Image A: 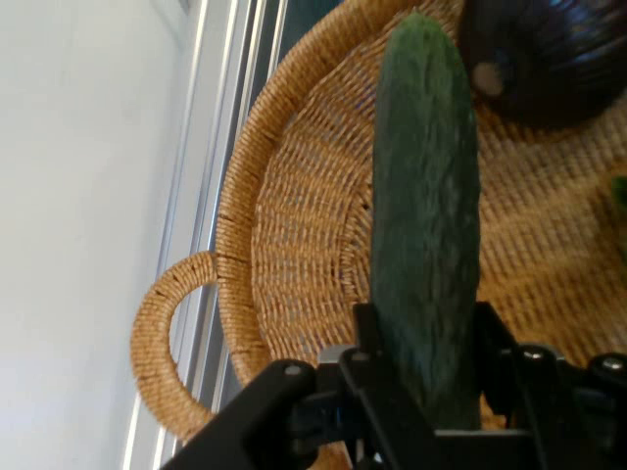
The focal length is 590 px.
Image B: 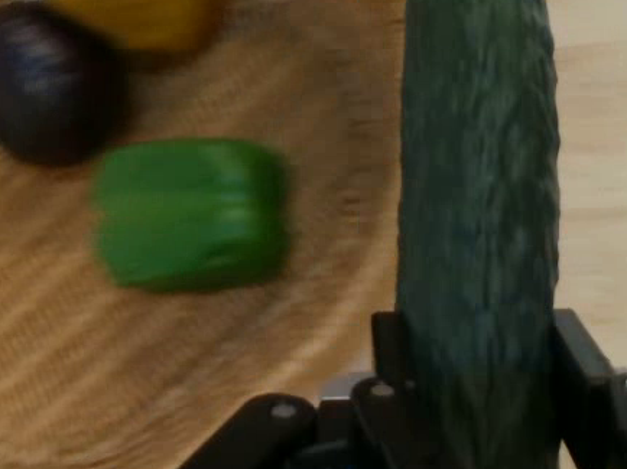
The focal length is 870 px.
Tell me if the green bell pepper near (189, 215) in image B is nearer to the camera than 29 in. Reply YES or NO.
YES.
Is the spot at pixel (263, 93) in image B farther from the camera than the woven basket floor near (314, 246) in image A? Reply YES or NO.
YES.
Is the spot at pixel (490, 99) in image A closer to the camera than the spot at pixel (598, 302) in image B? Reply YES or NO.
YES.
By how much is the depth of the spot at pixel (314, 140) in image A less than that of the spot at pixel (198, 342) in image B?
3.2 in.
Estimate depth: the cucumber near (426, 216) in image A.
6.3 in.
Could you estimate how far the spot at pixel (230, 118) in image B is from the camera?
16.8 in.
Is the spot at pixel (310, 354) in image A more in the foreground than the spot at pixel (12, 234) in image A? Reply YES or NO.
YES.
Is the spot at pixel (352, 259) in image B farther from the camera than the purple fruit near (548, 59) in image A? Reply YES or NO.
YES.
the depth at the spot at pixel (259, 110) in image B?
16.6 in.
